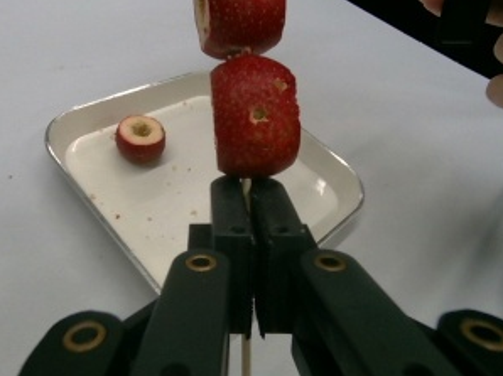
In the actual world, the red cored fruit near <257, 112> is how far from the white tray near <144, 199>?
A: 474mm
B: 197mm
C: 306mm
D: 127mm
D
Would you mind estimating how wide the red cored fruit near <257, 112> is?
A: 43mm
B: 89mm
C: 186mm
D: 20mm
D
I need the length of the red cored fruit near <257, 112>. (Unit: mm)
31mm
